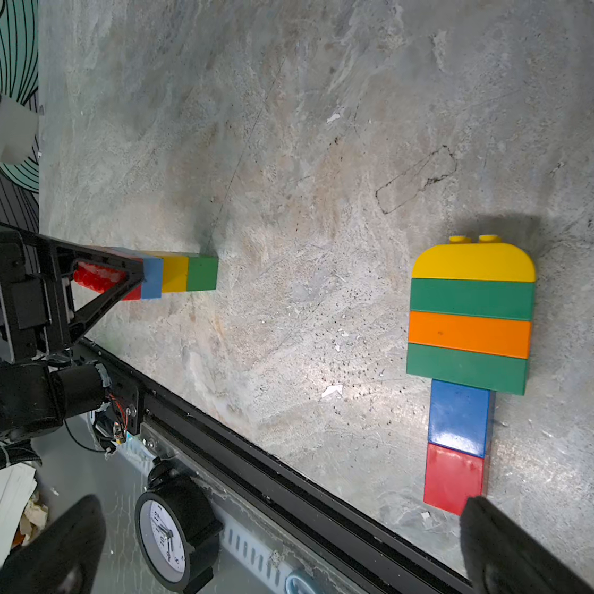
1. Hey, is the green brick at [468, 368] within 9 cm of your fingertips right now? True or false?
False
2. How far ahead of your fingertips is the red lego brick at [454, 472], counting only the way the gripper faces, in cm?
Approximately 9.4 cm.
3. Sideways adjustment for the red lego brick at [454, 472], in cm?
Close to 10.6 cm to the right.
